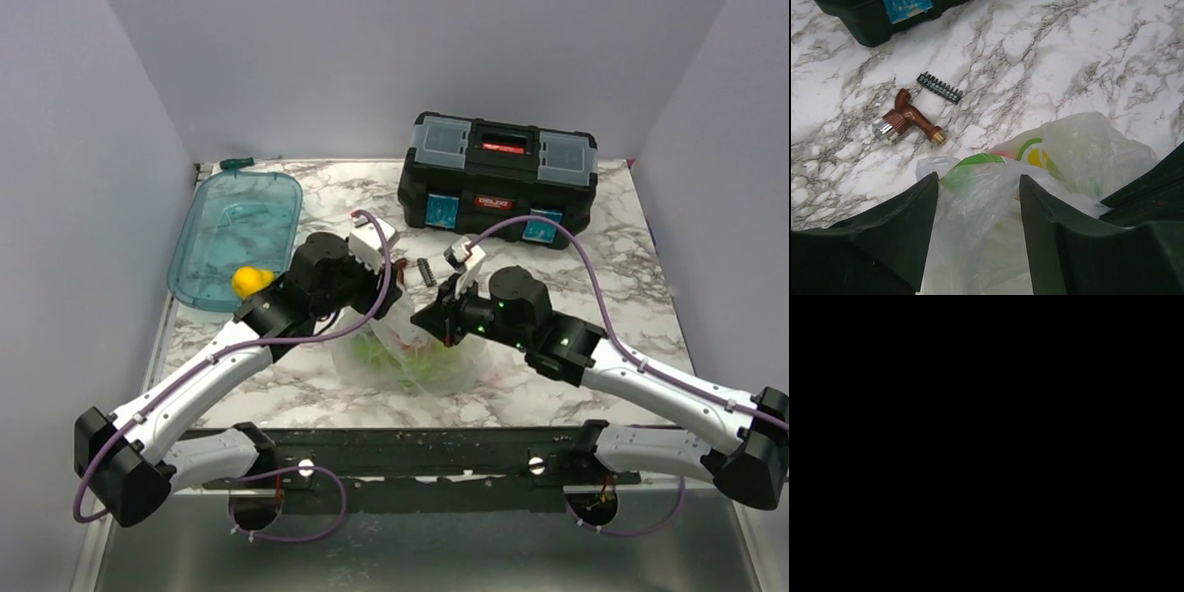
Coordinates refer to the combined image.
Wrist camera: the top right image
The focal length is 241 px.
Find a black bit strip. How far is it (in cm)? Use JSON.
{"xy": [939, 87], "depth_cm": 38.8}
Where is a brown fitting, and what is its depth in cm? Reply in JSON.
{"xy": [907, 118], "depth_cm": 35.5}
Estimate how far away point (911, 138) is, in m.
0.374
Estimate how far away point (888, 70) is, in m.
0.397
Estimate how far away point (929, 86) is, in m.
0.387
